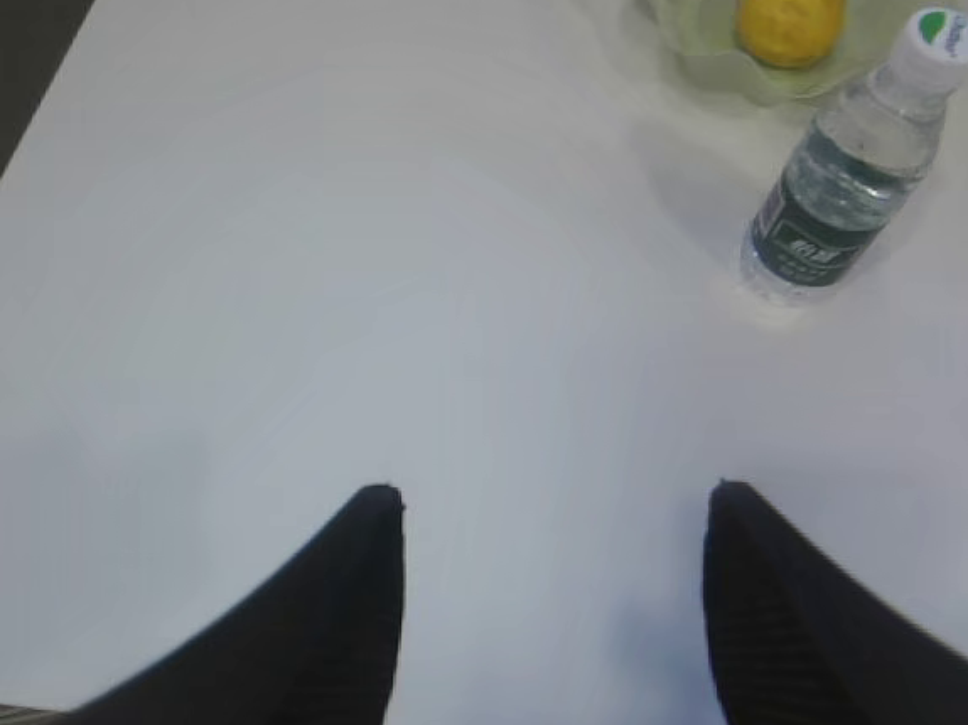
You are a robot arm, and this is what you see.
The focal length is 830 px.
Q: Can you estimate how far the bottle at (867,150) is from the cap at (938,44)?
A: 5.3 centimetres
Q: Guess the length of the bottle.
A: 17.2 centimetres
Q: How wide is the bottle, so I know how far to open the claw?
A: 5.4 centimetres
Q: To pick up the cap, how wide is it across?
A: 2.8 centimetres
